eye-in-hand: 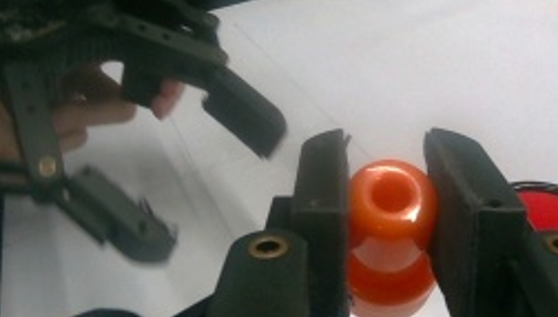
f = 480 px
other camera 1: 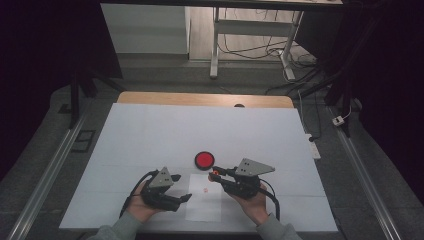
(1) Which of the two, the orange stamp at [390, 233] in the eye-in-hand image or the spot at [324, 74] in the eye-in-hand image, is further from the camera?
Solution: the spot at [324, 74] in the eye-in-hand image
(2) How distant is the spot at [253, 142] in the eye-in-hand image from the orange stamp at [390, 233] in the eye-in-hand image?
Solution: roughly 0.133m
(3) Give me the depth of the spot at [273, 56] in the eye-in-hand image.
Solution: roughly 0.404m
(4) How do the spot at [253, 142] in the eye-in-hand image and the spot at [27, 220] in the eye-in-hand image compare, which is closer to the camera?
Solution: the spot at [253, 142] in the eye-in-hand image
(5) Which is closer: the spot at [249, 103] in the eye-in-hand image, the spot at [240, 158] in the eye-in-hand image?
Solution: the spot at [249, 103] in the eye-in-hand image
